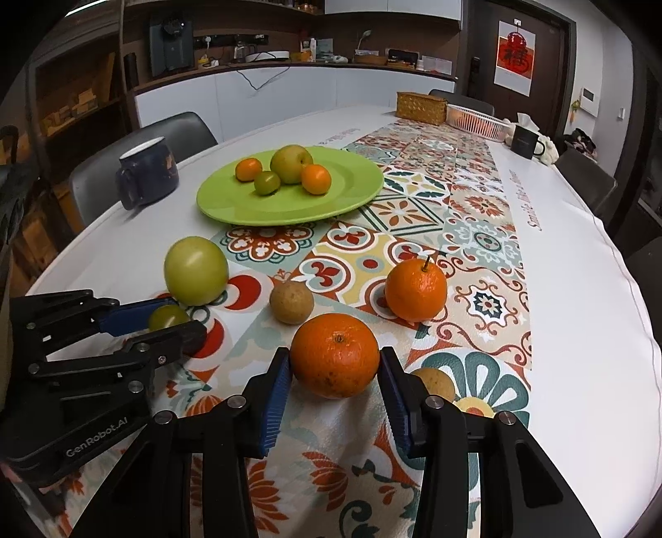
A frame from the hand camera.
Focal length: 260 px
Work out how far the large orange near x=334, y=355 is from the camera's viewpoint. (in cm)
10.4 centimeters.

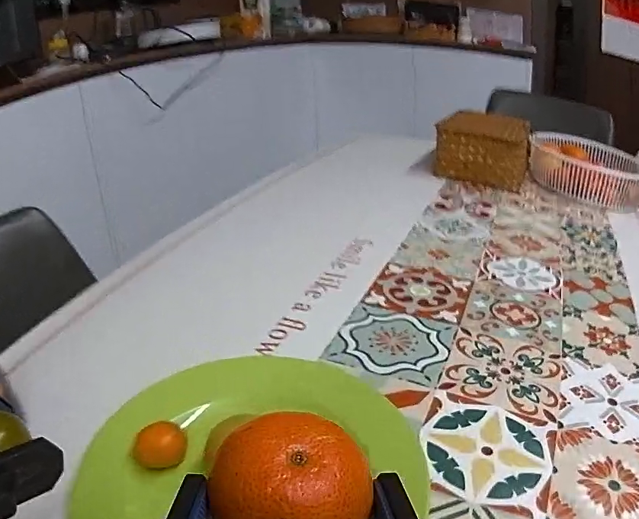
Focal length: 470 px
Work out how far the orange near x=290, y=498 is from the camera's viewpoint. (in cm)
9.5 centimeters.

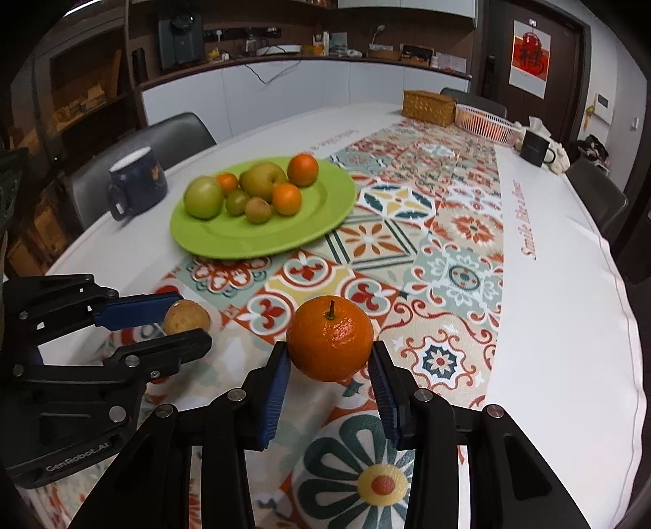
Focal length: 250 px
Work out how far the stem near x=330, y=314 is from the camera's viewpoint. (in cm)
10.0 centimeters.

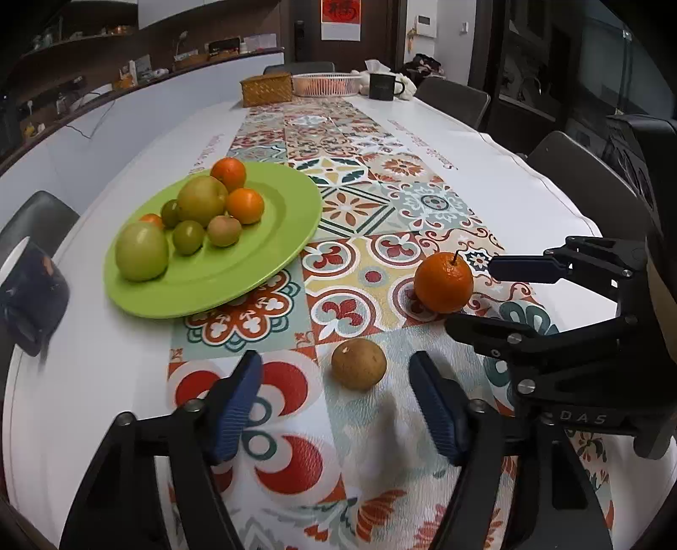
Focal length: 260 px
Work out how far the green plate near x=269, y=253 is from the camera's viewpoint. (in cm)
18.2 centimeters.

